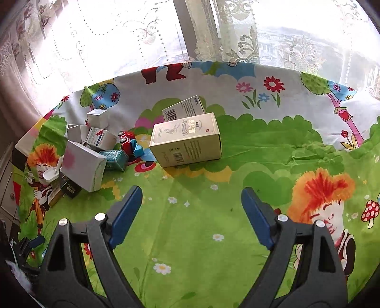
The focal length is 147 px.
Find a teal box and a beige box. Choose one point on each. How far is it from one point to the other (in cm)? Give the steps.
Teal box: at (114, 158), depth ≈ 23.0 cm
Beige box: at (188, 142), depth ≈ 19.3 cm
Offset across the image ≈ 13.4 cm
Depth offset = 23.0 - 19.3 = 3.7 cm
Straight-line distance = √(offset across the image² + depth offset²) = √(13.4² + 3.7²) = 13.9 cm
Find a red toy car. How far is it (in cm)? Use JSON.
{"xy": [127, 141], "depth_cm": 25.2}
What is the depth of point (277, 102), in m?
0.232
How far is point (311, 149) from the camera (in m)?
0.177
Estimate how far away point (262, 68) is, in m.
0.242
